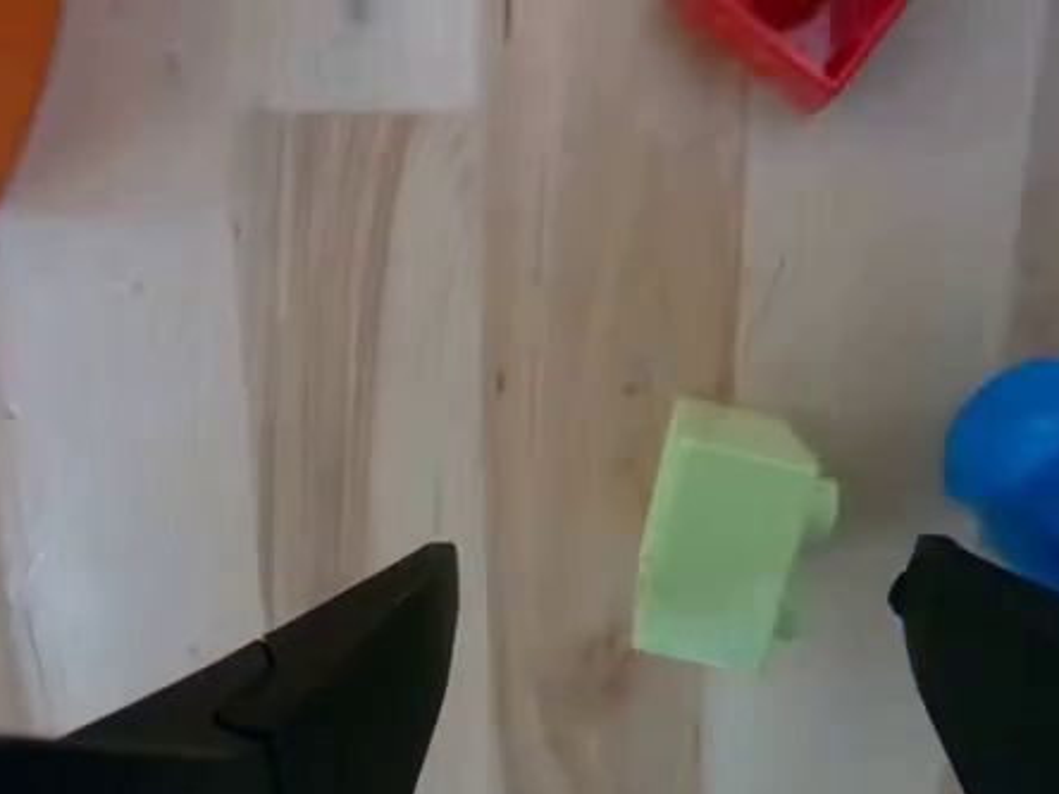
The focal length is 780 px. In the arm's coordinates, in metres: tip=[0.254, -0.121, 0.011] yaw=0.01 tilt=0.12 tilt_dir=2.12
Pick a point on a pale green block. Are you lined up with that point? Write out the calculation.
Pale green block: pixel (747, 504)
Spot straight below the gripper: (679, 570)
Offset right in the picture ≈ 0.008 m
Offset up in the picture ≈ 0.012 m
Picture right, in the arm's axes = (cos(yaw), sin(yaw)) = (cos(0.01), sin(0.01)) = (1.000, 0.010)
Picture up, in the arm's axes = (-sin(yaw), cos(yaw)) = (-0.010, 1.000)
Move = offset right × picture right + offset up × picture up = 0.008 × (1.000, 0.010) + 0.012 × (-0.010, 1.000) = (0.008, 0.012) m
New position = tip + move = (0.254, -0.121) + (0.008, 0.012) = (0.262, -0.109) m
Length of the move = √(0.008² + 0.012²) = 0.014 m
Lined up (within 0.02 m)? 0.014 < 0.02, so yes
